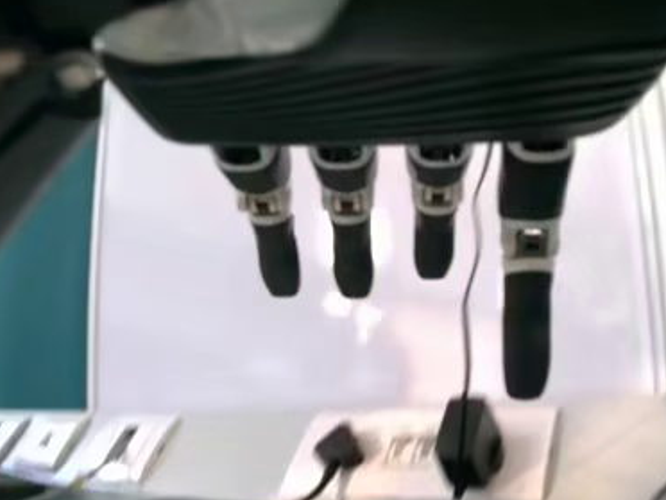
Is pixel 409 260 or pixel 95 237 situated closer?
pixel 409 260

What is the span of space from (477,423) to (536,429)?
0.209 ft

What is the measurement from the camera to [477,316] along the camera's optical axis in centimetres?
58.1

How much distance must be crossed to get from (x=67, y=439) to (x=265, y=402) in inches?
11.10

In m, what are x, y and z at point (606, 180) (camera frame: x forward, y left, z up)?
(0.542, -0.229, 0.062)

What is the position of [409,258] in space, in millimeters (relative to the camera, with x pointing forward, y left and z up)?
(629, -71, -8)

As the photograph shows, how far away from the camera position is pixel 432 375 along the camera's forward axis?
0.593 meters

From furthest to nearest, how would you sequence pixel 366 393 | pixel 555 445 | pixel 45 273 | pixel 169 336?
pixel 45 273, pixel 169 336, pixel 366 393, pixel 555 445

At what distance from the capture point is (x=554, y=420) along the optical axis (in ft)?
1.581

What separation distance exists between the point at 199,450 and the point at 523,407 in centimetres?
32.5

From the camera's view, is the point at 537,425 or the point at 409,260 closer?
the point at 537,425

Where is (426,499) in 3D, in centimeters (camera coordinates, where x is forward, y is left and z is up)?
(46.7, -6.8, -18.1)

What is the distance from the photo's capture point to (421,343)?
1.990 feet

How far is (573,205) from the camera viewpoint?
0.554 metres

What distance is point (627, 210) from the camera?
1.728ft

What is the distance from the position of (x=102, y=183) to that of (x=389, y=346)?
0.499 meters

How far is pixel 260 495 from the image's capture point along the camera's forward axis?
0.553m

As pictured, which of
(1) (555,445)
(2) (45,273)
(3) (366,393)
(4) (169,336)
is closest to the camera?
(1) (555,445)

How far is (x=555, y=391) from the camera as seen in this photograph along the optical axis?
1.742ft

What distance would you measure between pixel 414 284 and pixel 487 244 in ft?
0.260

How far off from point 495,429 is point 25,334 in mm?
743

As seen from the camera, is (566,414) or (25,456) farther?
(25,456)

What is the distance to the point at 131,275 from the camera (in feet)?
2.754
